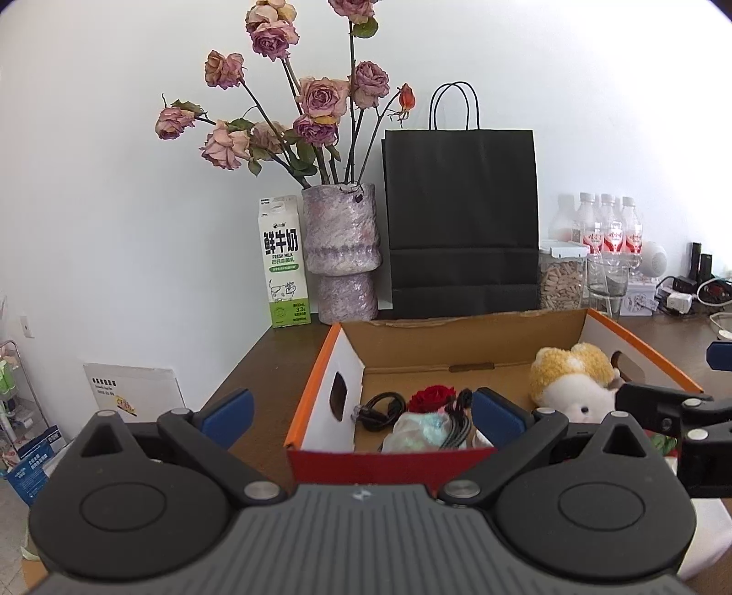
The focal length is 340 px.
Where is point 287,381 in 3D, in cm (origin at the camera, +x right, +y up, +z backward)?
(-9.7, -9.6, -42.2)

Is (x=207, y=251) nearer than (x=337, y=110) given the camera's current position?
No

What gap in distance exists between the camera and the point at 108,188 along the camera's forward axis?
66.5cm

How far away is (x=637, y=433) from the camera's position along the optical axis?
0.220 feet

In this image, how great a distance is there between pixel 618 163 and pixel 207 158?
0.801 m

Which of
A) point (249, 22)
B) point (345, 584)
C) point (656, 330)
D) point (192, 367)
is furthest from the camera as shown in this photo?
point (192, 367)

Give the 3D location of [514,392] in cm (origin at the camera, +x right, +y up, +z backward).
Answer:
(16.9, -9.6, -34.9)

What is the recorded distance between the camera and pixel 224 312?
0.729 meters

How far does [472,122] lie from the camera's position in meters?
0.566

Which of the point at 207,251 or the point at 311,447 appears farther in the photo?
the point at 207,251

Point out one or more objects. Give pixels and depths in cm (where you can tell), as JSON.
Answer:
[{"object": "black cable", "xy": [382, 408]}, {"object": "yellow-and-white plush sheep", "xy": [572, 380], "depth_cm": 26.3}, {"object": "black paper bag", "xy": [462, 229], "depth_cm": 53.0}, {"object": "pale crumpled wrapper", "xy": [423, 433], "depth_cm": 21.6}, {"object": "open cardboard box", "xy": [462, 339], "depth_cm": 39.9}, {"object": "milk carton", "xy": [284, 261], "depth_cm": 58.3}]

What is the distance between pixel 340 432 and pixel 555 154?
65.1 cm

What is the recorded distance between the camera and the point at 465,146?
498 mm

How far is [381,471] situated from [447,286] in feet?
1.347

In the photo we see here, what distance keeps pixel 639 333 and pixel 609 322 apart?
0.707 ft

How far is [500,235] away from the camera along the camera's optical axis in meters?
0.522

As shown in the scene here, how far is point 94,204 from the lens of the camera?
68.0 centimetres

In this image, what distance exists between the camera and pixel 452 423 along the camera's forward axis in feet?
0.755
